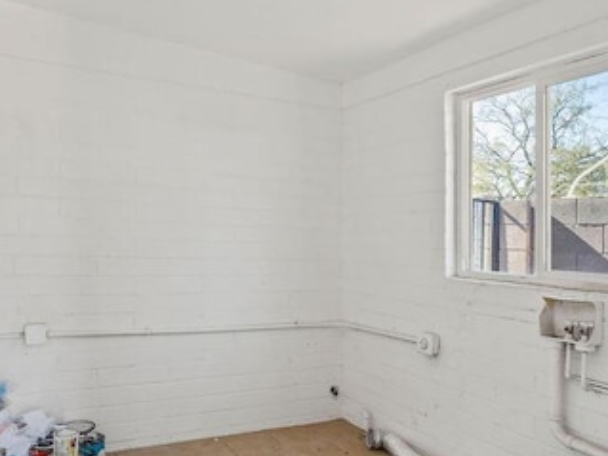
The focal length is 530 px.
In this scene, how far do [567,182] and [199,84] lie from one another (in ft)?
7.49

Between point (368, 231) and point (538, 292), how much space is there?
1.42m

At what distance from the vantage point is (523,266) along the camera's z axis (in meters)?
2.98

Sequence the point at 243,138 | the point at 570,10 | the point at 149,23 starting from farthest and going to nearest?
the point at 243,138 > the point at 149,23 > the point at 570,10

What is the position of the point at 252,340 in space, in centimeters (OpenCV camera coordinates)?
(-38, 81, 376)

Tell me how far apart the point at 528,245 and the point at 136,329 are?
7.76 feet

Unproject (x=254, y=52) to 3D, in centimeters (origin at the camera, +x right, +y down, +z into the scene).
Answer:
(-35, -115, 365)

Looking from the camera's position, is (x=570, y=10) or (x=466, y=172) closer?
(x=570, y=10)

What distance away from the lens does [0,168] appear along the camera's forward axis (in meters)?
2.96

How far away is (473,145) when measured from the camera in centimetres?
334

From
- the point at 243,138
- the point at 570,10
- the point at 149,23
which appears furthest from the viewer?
the point at 243,138

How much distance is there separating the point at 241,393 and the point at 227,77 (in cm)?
220

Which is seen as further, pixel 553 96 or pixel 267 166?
pixel 267 166

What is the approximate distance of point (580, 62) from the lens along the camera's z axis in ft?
8.98

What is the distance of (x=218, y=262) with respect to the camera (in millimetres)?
3647

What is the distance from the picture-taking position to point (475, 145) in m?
3.33

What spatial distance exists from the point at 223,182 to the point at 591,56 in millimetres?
2190

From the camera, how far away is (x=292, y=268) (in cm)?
396

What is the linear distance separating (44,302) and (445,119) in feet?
8.67

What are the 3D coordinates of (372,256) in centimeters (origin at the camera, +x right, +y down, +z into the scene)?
(48, 22, 387)

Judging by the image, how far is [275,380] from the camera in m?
3.82

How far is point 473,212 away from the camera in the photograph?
3.29 meters
